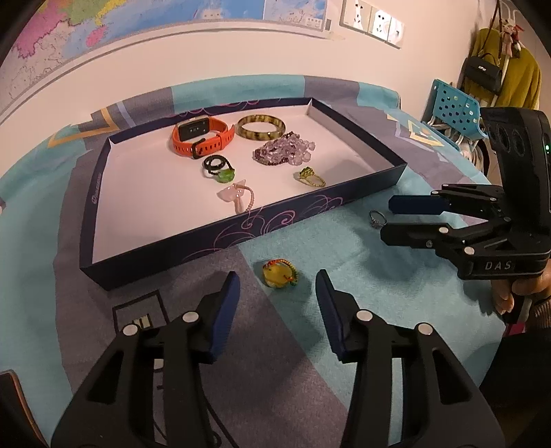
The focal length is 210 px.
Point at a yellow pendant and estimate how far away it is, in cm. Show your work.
Position in the image: (279, 273)
Edge pixels: (262, 276), (296, 270)
Size in the image = √((296 − 262)² + (276 − 270)²) = 35 px
True size ≈ 2.2 cm
Depth = focal length × true size / size in the image = 210 × 2.2 / 35 = 13.2 cm
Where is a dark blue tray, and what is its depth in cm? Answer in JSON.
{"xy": [295, 210], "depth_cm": 14.9}
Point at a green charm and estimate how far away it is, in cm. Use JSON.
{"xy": [224, 175], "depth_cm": 17.8}
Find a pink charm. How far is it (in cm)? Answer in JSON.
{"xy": [238, 196], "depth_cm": 17.4}
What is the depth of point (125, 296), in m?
0.109
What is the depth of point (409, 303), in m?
0.128
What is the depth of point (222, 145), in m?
0.211
